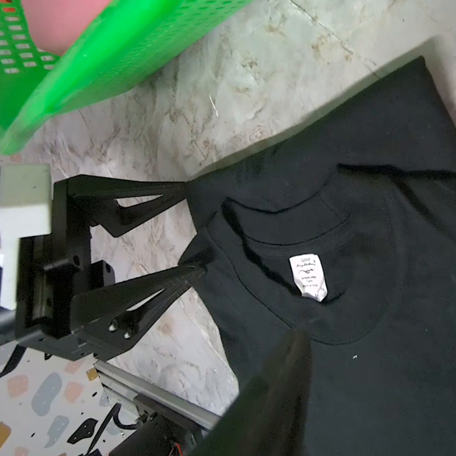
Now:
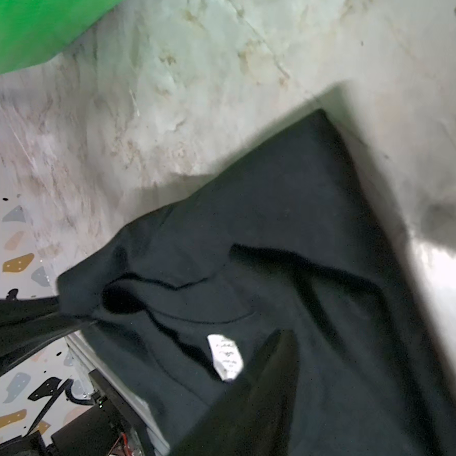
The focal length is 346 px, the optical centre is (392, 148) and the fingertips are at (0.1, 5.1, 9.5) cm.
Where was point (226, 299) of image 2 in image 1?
[321, 215]
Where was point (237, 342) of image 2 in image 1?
[322, 254]
